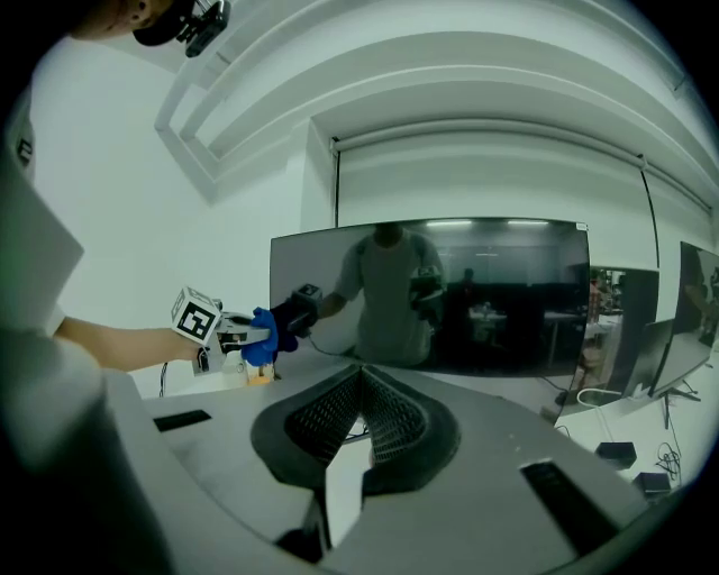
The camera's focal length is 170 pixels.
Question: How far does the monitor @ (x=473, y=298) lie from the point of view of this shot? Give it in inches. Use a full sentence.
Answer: The range from the camera to the monitor @ (x=473, y=298) is 8.5 in.

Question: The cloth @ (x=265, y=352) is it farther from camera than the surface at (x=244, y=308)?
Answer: no

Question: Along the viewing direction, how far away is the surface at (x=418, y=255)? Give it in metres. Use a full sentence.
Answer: In this image, the depth of the surface at (x=418, y=255) is roughly 0.247 m.

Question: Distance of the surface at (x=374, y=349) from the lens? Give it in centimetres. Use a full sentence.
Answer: The distance from the camera to the surface at (x=374, y=349) is 27.9 cm.

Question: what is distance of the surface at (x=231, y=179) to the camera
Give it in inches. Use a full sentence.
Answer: In this image, the depth of the surface at (x=231, y=179) is roughly 30.4 in.

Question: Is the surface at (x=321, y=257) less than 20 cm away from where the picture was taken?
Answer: no

